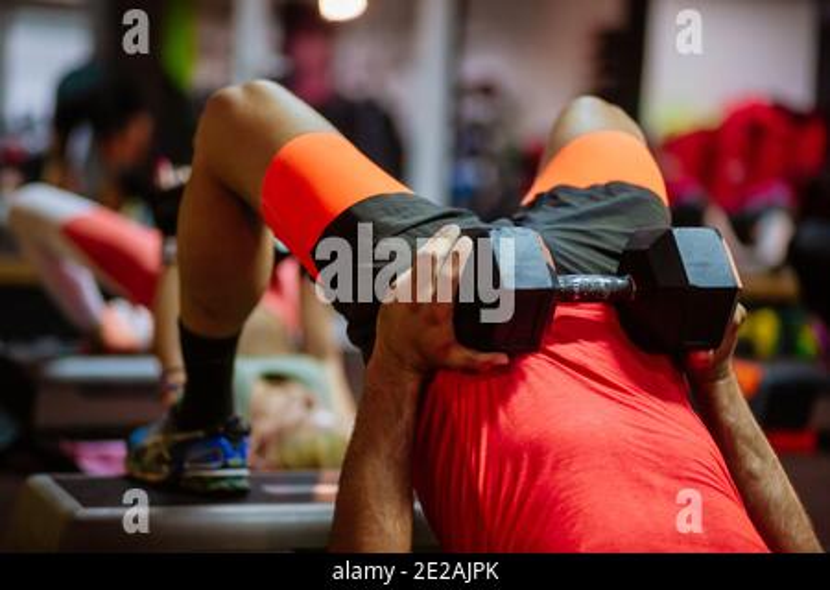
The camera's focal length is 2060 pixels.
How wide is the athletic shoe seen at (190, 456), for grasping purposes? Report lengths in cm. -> The athletic shoe seen at (190, 456) measures 9.3 cm across.
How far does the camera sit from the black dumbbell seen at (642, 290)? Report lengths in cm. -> From the viewpoint of this photo, the black dumbbell seen at (642, 290) is 261.6 cm away.
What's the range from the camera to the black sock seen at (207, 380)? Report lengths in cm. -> The distance from the camera to the black sock seen at (207, 380) is 314.1 cm.
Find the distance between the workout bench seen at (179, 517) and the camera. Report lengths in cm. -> From where the picture was taken, the workout bench seen at (179, 517) is about 311.0 cm away.
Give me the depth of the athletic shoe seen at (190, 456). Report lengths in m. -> From the viewpoint of this photo, the athletic shoe seen at (190, 456) is 3.203 m away.
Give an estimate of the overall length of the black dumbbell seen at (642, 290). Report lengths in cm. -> Tip to tip, the black dumbbell seen at (642, 290) measures about 34.6 cm.
